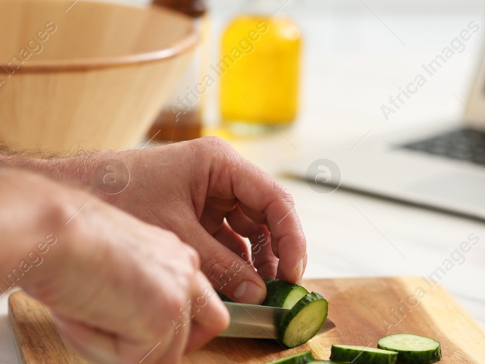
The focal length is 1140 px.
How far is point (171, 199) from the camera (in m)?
0.765
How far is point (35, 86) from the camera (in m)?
0.789
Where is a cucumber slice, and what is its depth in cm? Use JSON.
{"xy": [363, 355], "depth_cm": 68.5}
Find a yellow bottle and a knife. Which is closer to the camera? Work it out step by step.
Yellow bottle: at (260, 72), depth ≈ 114.4 cm
Knife: at (254, 320), depth ≈ 71.1 cm
Compare the depths: 71.1 < 114.4
Answer: knife
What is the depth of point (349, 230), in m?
0.945
